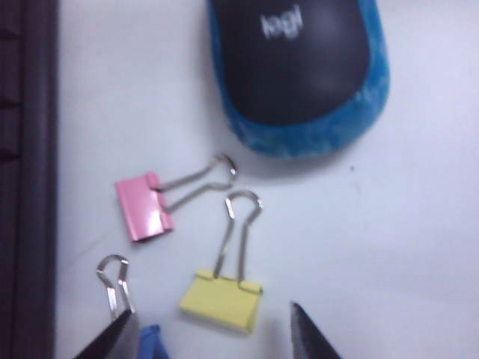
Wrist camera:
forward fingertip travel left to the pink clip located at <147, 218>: 4.6 cm
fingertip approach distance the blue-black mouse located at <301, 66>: 3.1 cm
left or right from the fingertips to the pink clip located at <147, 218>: left
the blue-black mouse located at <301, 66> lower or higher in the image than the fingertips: higher
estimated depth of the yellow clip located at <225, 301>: 12.1 cm
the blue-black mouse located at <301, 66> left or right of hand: right
